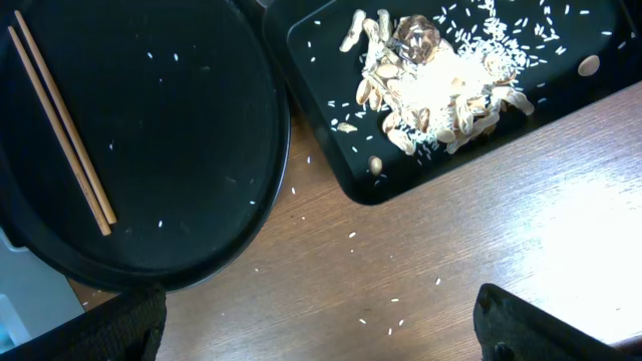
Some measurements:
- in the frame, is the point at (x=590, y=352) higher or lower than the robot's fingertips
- Lower.
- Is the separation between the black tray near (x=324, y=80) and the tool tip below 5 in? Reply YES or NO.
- NO.
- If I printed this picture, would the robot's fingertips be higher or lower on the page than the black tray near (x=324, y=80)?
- Lower.
